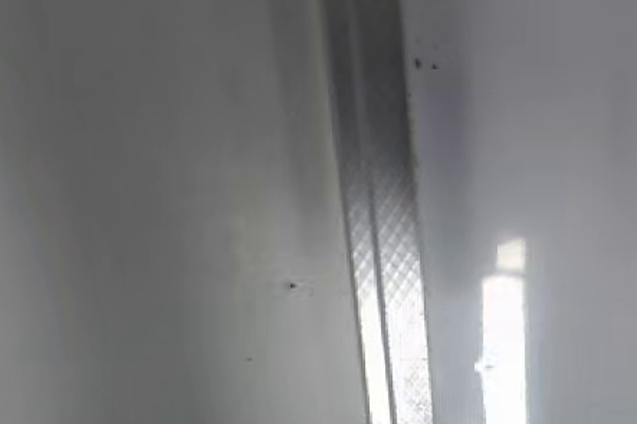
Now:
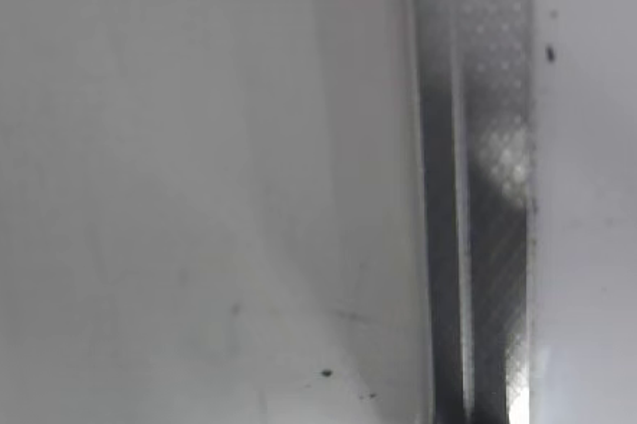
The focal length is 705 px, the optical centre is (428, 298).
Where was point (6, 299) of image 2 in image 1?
[114, 238]
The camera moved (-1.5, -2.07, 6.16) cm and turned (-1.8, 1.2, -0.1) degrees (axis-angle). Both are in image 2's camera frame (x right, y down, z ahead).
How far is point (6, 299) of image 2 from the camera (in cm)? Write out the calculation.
Same point in image 1: (114, 238)
Lens distortion: small
Corrected for the turn = (114, 238) rotated by (1.8, -1.2, 0.1) degrees = (95, 214)
Parallax in x = 95 − 6 = 89 px
Pixels from centre = 95 − 428 = -333 px
Depth = (focal length × move right − pixels from centre × move ahead) ÷ parallax = (705 × (-1.5) − (-333) × 6.16) ÷ 89 = (-1057.5 − (-2051.28)) ÷ 89 = 993.78 ÷ 89 = 11.2 cm
